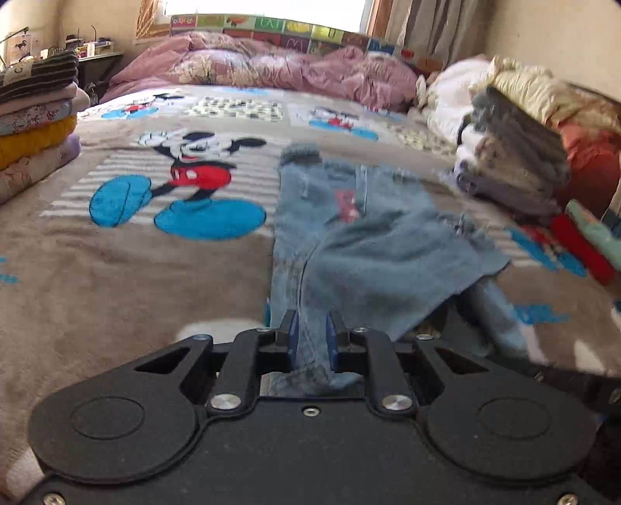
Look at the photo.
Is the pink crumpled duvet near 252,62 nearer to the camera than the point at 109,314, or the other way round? Going with the point at 109,314.
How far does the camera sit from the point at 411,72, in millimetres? Roughly 1310 mm.
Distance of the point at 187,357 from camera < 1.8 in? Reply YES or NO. NO
